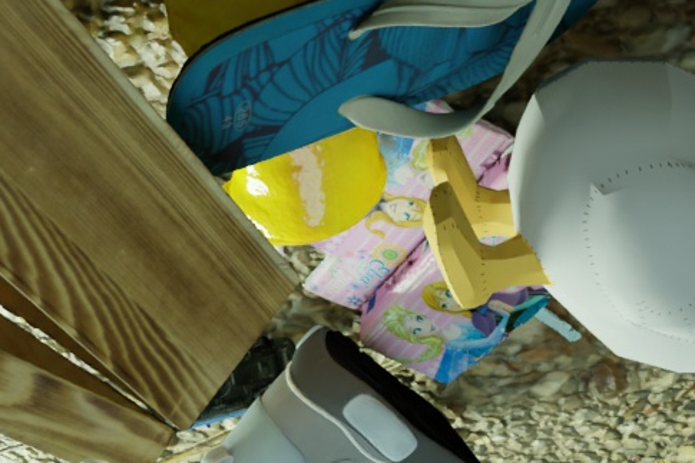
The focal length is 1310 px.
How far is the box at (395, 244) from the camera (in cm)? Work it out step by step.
Opposite edges: (508, 132), (379, 353)
Physical size ≈ 16.5 cm
Size in the image = √((508 − 379)² + (353 − 132)²) = 256 px
Depth = focal length × physical size ÷ size in the image = 1310 × 16.5 ÷ 256 = 84.4 cm
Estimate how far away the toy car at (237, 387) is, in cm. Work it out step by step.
Opposite edges: (283, 336), (211, 425)
Physical size ≈ 8.4 cm
Size in the image = √((283 − 211)² + (425 − 336)²) = 114 px
Depth = focal length × physical size ÷ size in the image = 1310 × 8.4 ÷ 114 = 96.5 cm
